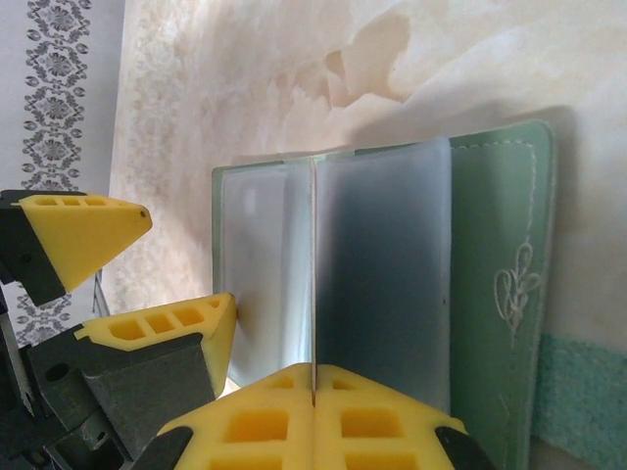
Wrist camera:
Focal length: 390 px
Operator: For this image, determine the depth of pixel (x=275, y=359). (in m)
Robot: Roughly 0.153 metres from the viewpoint.
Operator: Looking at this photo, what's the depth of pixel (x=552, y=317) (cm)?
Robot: It's roughly 7.7 centimetres from the lens.
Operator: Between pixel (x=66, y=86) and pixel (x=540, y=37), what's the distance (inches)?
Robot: I get 25.2 inches.
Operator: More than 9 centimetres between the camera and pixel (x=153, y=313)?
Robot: Yep.
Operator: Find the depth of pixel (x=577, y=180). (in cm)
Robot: Around 7.4 centimetres.
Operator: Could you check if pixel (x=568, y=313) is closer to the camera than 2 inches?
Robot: Nope.
